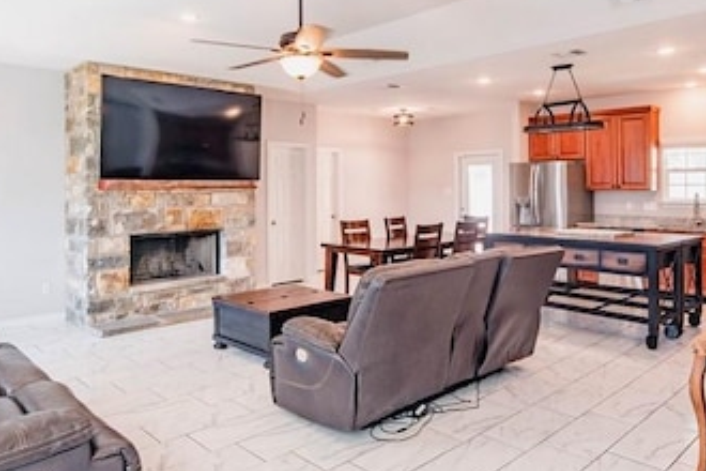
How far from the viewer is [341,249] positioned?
262 inches

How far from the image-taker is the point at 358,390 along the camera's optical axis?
3175 millimetres

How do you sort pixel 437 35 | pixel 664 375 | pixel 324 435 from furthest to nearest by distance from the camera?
pixel 437 35
pixel 664 375
pixel 324 435

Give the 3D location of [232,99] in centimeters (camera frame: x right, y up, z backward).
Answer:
(-138, 159, -687)

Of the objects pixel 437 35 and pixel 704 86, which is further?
pixel 704 86

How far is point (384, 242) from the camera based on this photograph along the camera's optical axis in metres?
7.79

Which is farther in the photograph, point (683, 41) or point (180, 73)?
point (180, 73)

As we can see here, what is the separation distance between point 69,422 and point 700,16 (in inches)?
167

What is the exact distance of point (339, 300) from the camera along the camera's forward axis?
193 inches

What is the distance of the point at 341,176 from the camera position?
937 centimetres

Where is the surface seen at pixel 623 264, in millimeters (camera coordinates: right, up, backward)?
(2324, -232, -5033)

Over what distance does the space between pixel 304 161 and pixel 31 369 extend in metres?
5.51

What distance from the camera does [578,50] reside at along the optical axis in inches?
188

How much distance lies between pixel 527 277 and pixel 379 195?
20.1 feet

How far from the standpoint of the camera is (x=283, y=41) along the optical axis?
3.83 meters

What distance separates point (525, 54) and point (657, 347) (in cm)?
266

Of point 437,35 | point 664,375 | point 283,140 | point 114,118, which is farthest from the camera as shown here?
point 283,140

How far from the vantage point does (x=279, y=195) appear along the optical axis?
27.3ft

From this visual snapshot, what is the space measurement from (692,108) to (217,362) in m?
6.04

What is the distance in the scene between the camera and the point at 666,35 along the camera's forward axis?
4280 millimetres

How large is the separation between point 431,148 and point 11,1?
6.67 meters

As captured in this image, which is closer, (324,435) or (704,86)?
(324,435)

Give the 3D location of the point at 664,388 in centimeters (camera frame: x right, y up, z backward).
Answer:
(205, -99, -392)
